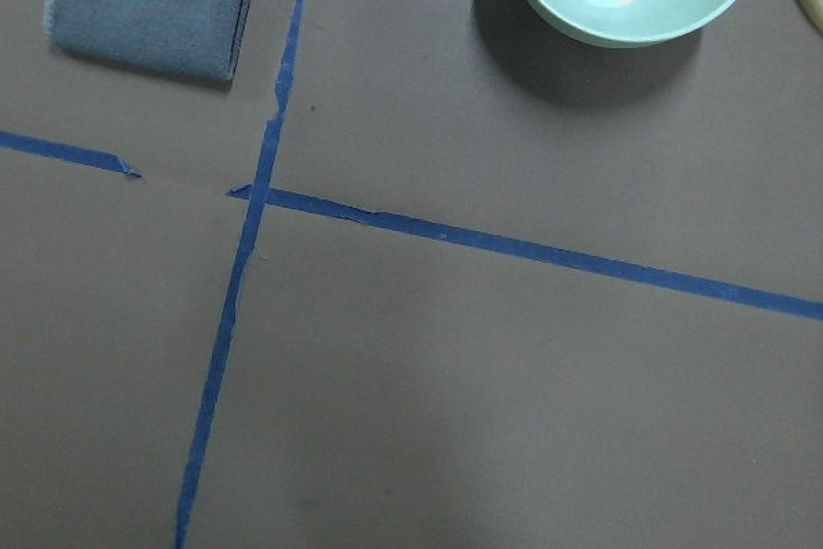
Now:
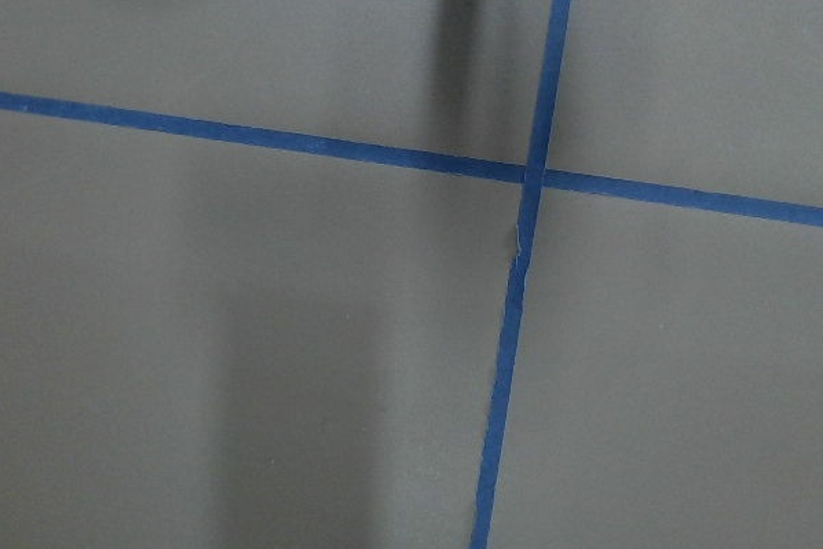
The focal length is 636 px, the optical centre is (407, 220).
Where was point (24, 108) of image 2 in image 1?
[443, 237]
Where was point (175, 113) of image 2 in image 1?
[592, 253]
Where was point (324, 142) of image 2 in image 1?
[736, 291]
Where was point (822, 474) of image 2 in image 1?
out of view
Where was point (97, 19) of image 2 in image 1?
[520, 159]
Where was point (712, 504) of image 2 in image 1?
out of view
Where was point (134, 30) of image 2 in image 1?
[556, 172]
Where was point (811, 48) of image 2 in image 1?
out of view
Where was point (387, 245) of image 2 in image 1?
[794, 394]
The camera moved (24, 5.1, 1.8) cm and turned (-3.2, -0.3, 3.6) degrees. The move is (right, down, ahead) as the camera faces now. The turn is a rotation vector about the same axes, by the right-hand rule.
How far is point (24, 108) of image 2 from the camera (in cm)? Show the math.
Match in image 1: (443, 237)
Lens distortion: small
With the camera's turn undone = (443, 237) rotated by (3.2, 0.3, -3.6) degrees = (446, 199)
Disparity in x = 446 - 24 = 422 px
Pixels from centre = 446 - 407 = 39 px
Depth = (focal length * move right - pixels from centre * move ahead) / disparity = (636 * 24 - 39 * 1.8) / 422 = (15264 - 70.2) / 422 = 15193.8 / 422 = 36.0 cm
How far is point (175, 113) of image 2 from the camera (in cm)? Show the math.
Match in image 1: (592, 253)
Lens distortion: small
With the camera's turn undone = (592, 253) rotated by (3.2, 0.3, -3.6) degrees = (596, 206)
Disparity in x = 596 - 175 = 421 px
Pixels from centre = 596 - 407 = 189 px
Depth = (focal length * move right - pixels from centre * move ahead) / disparity = (636 * 24 - 189 * 1.8) / 421 = (15264 - 340.2) / 421 = 14923.8 / 421 = 35.4 cm
